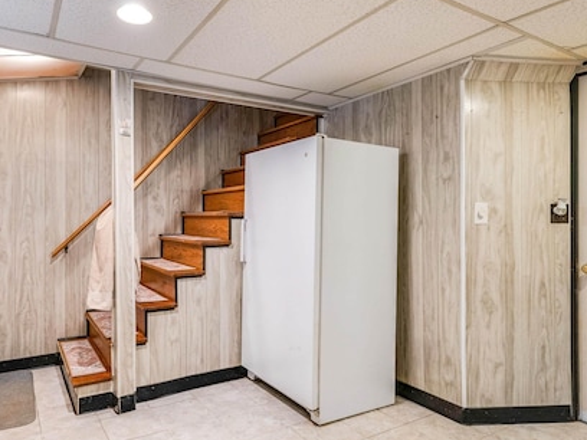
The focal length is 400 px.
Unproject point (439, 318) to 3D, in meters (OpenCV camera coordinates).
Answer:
(0.95, 0.66, 2.81)

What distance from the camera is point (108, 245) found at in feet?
8.47

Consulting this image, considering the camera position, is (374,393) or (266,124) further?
(266,124)

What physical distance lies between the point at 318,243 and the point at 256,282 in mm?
724

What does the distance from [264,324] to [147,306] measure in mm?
855

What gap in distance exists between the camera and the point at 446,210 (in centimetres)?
277

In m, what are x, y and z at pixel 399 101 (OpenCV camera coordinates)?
(0.76, -0.88, 3.05)

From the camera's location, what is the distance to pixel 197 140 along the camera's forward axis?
3858 millimetres

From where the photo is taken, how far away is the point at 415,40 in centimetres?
228

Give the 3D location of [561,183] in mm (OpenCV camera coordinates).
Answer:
(1703, -238, 2810)

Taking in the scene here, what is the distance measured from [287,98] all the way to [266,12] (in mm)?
1430

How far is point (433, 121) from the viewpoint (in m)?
2.83

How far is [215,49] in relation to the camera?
2257 millimetres

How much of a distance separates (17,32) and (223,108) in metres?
2.26

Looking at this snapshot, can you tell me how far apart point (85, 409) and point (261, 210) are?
70.3 inches

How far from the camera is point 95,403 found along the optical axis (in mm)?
2478

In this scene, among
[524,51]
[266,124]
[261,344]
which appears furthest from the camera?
[266,124]

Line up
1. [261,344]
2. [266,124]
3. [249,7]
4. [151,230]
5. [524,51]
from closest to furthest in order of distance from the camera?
[249,7] < [524,51] < [261,344] < [151,230] < [266,124]

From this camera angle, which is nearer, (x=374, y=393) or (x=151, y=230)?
(x=374, y=393)

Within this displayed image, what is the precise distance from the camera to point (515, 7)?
1.96 metres

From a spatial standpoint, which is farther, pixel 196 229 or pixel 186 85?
pixel 196 229

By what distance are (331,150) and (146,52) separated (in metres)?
1.27

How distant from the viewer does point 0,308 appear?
296 cm
